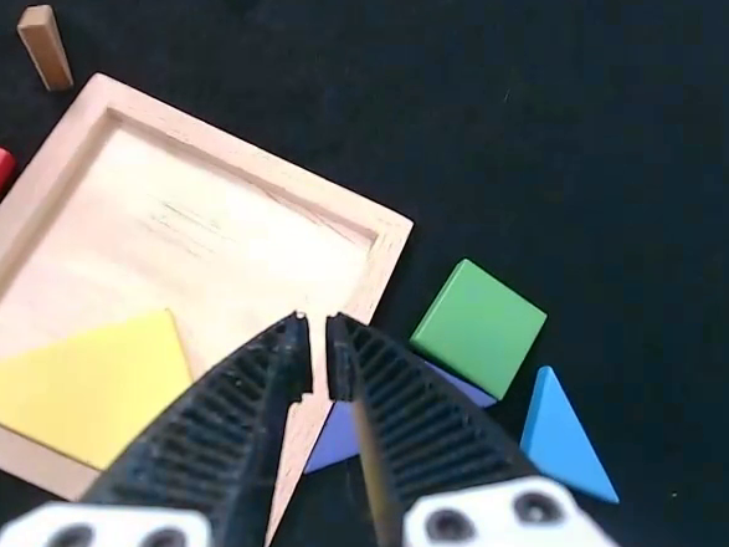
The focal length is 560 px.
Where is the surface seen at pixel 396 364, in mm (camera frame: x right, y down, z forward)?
(6, 18, 113)

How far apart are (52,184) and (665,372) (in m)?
0.224

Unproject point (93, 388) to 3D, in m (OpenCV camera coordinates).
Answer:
(-0.081, 0.035, 0.171)

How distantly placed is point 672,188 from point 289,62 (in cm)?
16.2

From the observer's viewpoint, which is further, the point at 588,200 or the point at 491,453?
the point at 588,200

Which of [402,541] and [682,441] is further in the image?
[682,441]

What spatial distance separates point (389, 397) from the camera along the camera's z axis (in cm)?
10.5

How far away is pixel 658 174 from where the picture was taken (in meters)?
0.231

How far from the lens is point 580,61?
9.37 inches

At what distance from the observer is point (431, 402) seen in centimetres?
10.4

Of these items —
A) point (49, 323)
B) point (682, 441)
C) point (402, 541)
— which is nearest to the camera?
point (402, 541)

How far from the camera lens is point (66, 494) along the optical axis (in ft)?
0.532

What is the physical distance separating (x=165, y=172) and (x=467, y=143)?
113 millimetres

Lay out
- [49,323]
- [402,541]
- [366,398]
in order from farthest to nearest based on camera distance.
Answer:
[49,323] > [366,398] > [402,541]

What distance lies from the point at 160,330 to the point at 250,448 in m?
0.100

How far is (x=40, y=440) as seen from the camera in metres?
0.165

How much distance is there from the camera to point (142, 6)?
0.208 m

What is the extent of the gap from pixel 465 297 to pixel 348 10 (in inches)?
4.90

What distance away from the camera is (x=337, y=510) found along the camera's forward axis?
178 millimetres

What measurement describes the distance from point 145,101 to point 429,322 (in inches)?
4.91

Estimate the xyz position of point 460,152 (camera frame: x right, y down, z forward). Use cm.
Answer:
(3.7, -4.7, 21.7)

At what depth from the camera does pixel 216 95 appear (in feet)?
0.672

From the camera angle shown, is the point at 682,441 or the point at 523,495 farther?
the point at 682,441
